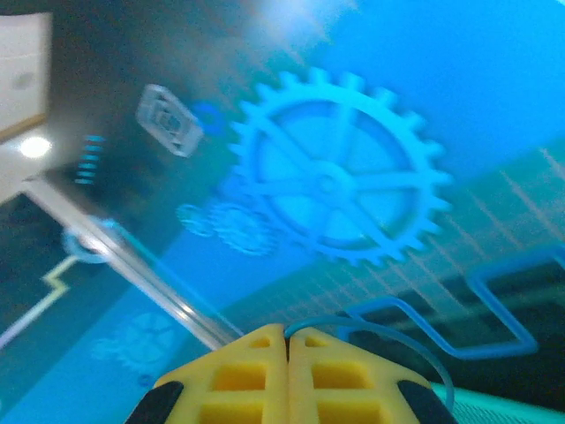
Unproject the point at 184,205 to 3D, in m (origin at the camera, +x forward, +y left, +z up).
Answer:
(0.627, 0.179, 0.019)

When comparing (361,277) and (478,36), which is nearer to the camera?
(478,36)

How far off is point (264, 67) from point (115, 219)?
22.60 inches

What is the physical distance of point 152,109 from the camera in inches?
20.09

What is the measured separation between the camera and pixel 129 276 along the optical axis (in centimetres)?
85.4

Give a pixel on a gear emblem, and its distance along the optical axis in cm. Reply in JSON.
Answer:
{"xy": [331, 181], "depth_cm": 44.0}

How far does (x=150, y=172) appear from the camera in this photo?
61.1cm

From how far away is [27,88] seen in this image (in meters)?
2.223

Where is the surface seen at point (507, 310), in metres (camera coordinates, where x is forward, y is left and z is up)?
(0.432, -0.282, -0.120)

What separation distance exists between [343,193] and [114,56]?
0.370 m

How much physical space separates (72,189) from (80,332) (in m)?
0.325

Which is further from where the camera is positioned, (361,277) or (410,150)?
(361,277)

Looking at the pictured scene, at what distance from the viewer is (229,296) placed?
765mm

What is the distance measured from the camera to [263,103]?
1.359 ft

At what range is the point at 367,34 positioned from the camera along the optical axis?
0.313 metres

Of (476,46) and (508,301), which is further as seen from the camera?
(508,301)

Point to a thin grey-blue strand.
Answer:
(371, 326)

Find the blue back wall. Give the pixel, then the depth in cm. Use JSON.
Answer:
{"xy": [494, 71], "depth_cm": 28.5}

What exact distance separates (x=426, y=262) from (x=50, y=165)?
31.48 inches

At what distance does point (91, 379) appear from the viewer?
28.95 inches
